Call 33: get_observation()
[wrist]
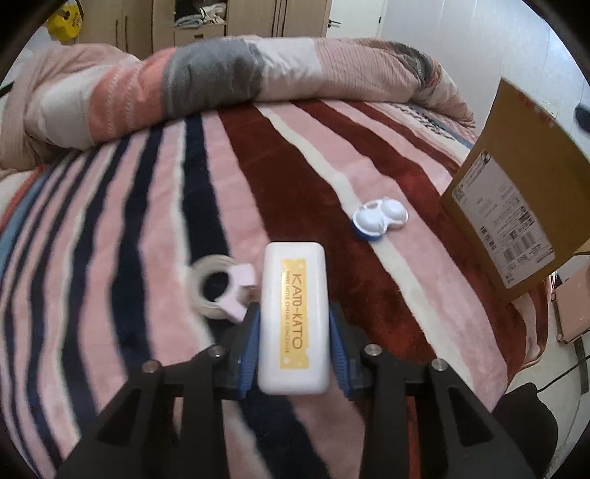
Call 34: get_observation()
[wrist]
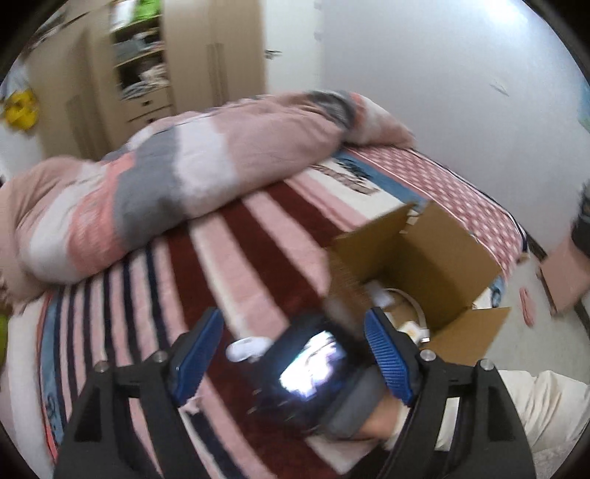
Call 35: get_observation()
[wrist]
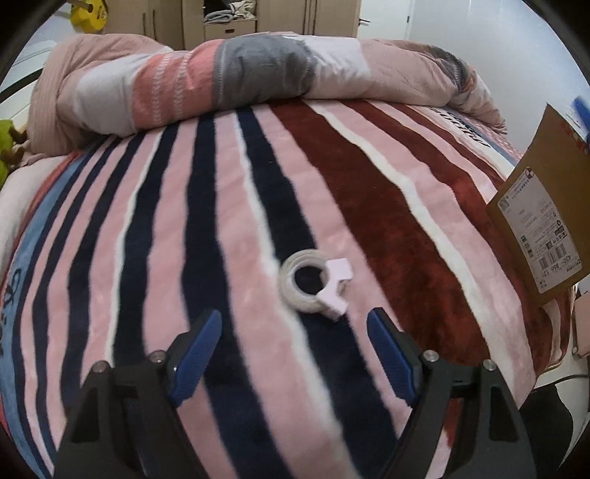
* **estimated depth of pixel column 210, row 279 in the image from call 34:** 40.7 centimetres
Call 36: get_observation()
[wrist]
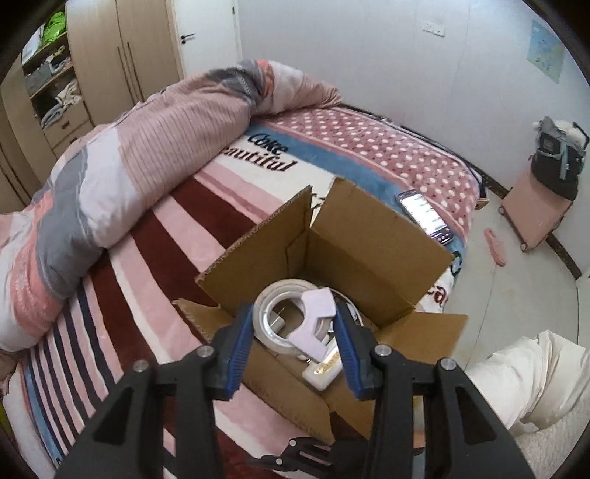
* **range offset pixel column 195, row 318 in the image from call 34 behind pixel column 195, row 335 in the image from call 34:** 25.8 centimetres
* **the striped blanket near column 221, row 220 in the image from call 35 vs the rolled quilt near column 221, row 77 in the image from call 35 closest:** The striped blanket
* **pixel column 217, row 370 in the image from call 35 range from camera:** 11.9 centimetres
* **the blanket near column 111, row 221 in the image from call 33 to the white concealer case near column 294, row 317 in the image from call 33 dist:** 21.0 centimetres
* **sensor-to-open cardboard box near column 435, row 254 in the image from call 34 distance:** 27.3 centimetres
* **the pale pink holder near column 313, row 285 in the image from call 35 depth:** 15.6 centimetres
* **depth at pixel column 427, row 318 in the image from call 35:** 14.2 centimetres
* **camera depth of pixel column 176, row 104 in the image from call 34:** 141.1 centimetres
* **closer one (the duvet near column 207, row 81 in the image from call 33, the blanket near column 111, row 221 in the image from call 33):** The blanket
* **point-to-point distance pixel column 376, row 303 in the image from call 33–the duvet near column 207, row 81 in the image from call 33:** 43.0 centimetres
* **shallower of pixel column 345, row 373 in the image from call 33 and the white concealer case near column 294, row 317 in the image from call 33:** Pixel column 345, row 373 in the image from call 33
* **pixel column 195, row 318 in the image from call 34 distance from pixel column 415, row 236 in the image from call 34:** 37.5 centimetres
